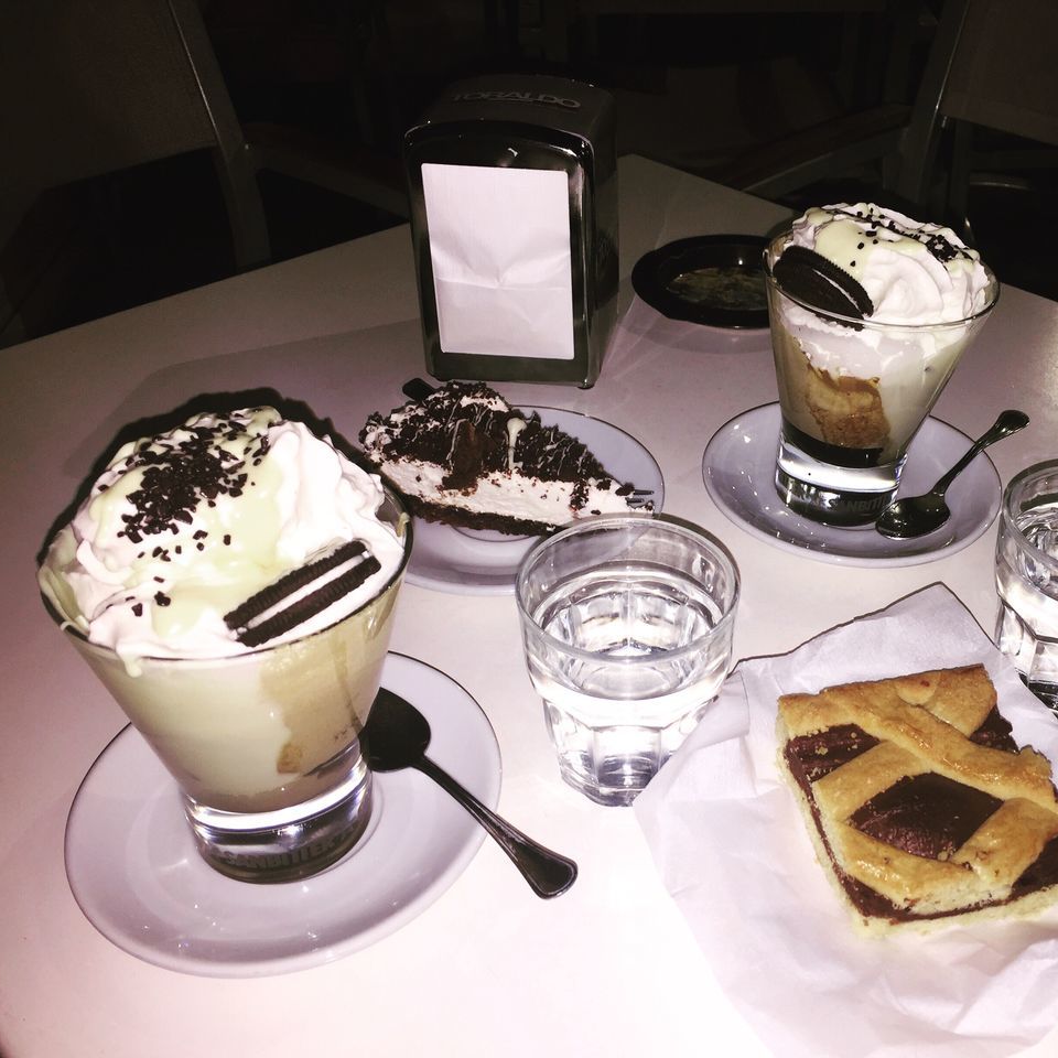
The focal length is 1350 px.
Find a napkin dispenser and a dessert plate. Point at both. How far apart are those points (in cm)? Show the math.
Napkin dispenser: pixel (517, 227), depth ~ 60.0 cm
Dessert plate: pixel (288, 917), depth ~ 38.6 cm
Difference across the image ~ 24.9 cm
Depth difference = 60.0 - 38.6 = 21.4 cm
Distance = sqrt(difference across the image**2 + depth difference**2) = sqrt(24.9**2 + 21.4**2) = 32.8 cm
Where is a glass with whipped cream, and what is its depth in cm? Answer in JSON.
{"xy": [241, 628], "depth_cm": 35.7}
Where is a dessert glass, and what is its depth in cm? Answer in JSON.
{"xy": [265, 732], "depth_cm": 37.7}
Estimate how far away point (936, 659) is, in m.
0.464
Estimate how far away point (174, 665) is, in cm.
34.4
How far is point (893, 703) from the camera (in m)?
0.440
